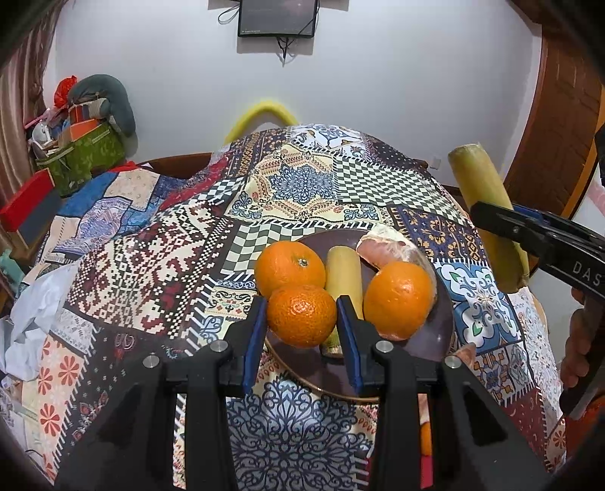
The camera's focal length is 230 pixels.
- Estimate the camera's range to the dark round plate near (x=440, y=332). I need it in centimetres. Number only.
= 18.1
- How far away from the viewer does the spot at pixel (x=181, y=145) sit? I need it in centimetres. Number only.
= 122.7
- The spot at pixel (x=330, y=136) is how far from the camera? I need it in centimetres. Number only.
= 51.3
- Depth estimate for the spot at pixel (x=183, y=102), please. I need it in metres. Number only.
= 1.036
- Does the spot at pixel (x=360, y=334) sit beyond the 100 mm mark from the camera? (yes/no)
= no
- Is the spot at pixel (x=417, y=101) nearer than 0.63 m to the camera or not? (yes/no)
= no
